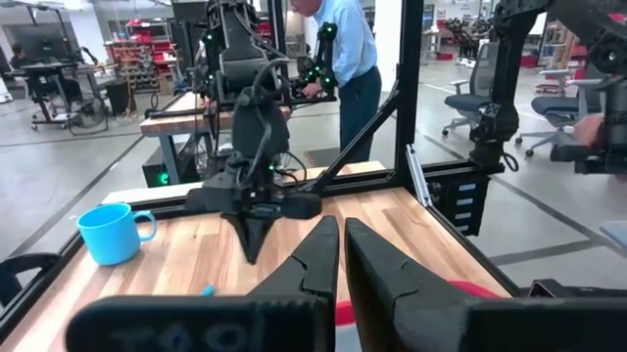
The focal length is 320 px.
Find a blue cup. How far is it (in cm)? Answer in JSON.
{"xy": [105, 224], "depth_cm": 54.6}
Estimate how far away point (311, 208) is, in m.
0.410
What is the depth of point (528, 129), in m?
3.306
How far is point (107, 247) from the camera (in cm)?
55.9
